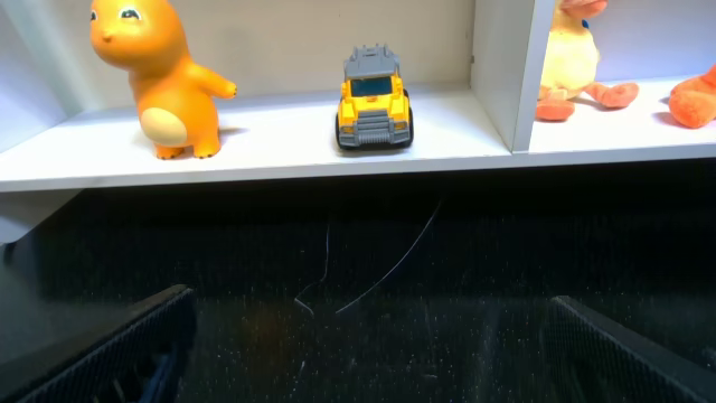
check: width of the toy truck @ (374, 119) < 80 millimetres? yes
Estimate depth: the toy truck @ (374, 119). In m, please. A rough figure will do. 0.28 metres
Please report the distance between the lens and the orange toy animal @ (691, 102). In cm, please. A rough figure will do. 28 centimetres
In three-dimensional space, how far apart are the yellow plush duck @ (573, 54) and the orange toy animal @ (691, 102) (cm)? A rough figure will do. 9 centimetres
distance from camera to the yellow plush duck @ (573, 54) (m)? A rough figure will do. 0.32 metres
